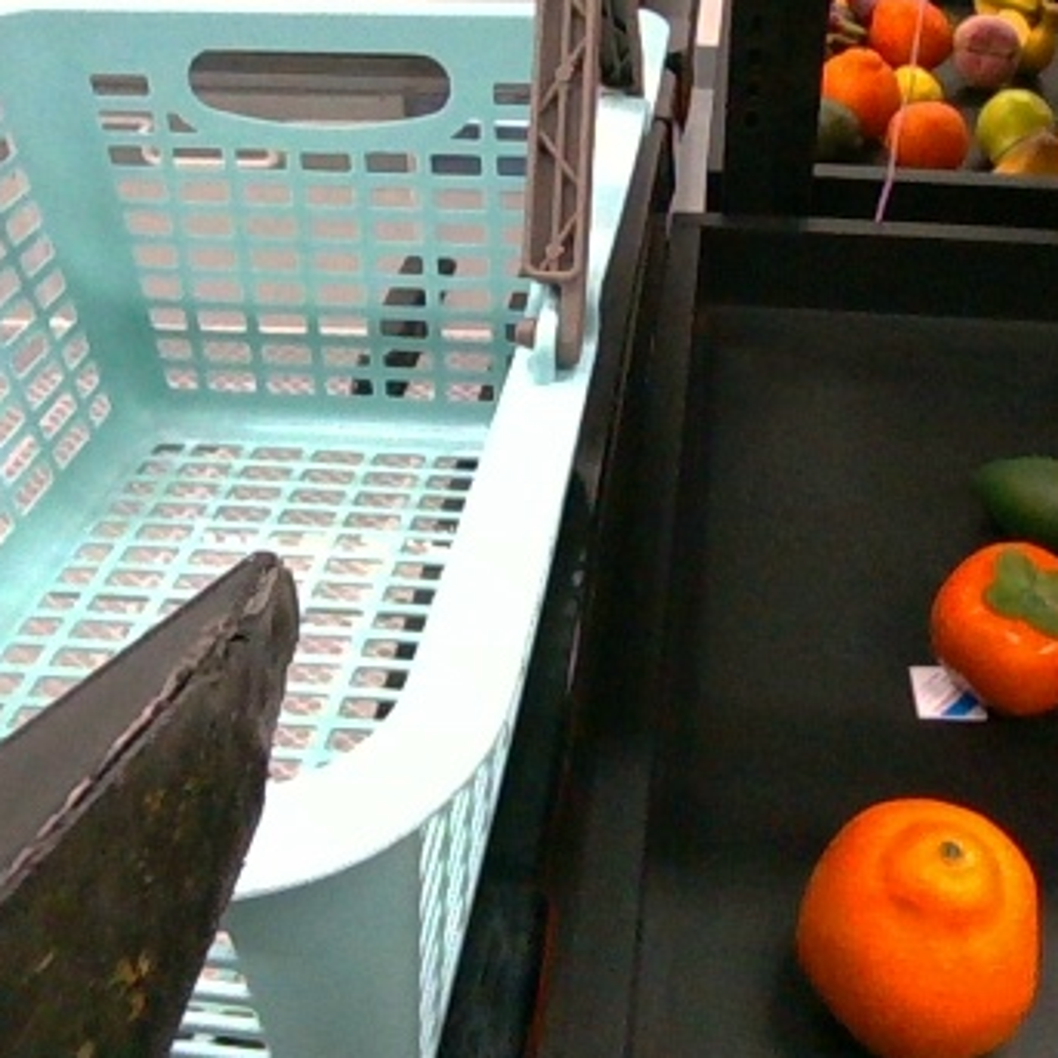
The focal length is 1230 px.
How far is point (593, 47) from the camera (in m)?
0.26
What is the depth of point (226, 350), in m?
0.54
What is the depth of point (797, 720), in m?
0.61
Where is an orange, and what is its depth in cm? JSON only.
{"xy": [923, 917], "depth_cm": 44.6}
